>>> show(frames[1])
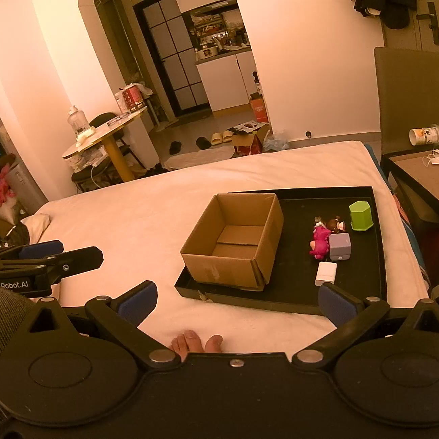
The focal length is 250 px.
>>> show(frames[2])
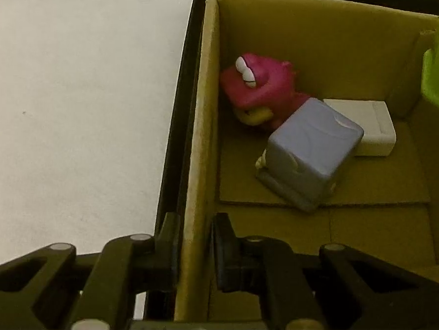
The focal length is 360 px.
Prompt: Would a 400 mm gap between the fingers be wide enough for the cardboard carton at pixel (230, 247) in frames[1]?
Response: yep

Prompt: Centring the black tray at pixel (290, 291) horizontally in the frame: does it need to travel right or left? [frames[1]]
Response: left

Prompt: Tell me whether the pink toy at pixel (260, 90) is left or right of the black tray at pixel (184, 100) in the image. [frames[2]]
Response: right

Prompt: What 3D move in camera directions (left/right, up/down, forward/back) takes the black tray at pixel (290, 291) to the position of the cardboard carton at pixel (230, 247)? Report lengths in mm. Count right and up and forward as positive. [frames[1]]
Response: (-117, 72, 133)

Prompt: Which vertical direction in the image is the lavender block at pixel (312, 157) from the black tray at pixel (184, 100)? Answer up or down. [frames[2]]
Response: down

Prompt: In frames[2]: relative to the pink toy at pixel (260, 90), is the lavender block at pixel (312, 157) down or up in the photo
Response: down

